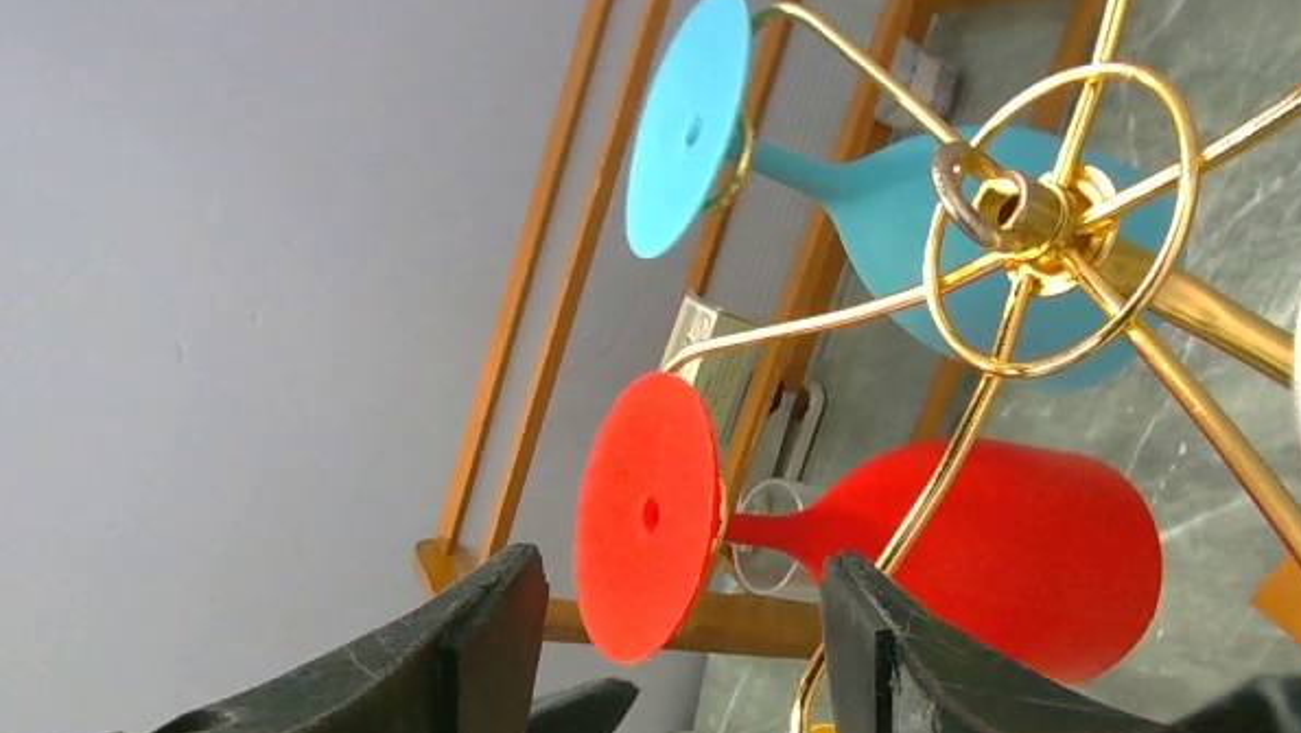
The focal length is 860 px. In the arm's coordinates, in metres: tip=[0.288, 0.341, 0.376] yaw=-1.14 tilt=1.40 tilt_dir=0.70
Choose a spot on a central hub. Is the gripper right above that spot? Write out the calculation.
Central hub: pixel (1028, 206)
Spot straight below the gripper: right of the image
Offset right in the image ≈ 0.051 m (measured parallel to the ground, though from here the point appears left of the landing spot)
Offset up in the image ≈ 0.056 m
Image right, in the arm's axes = (cos(yaw), sin(yaw)) = (cos(-1.14), sin(-1.14)) = (0.418, -0.909)
Image up, in the arm's axes = (-sin(yaw), cos(yaw)) = (0.909, 0.418)
Move = offset right · image right + offset up · image up = 0.051 · (0.418, -0.909) + 0.056 · (0.909, 0.418) = (0.072, -0.023) m
Target = tip + move = (0.288, 0.341) + (0.072, -0.023) = (0.360, 0.318) m
Length of the move = √(0.072² + (-0.023)²) = 0.076 m
Lined up (within 0.02 m)? 0.076 ≥ 0.02, so no
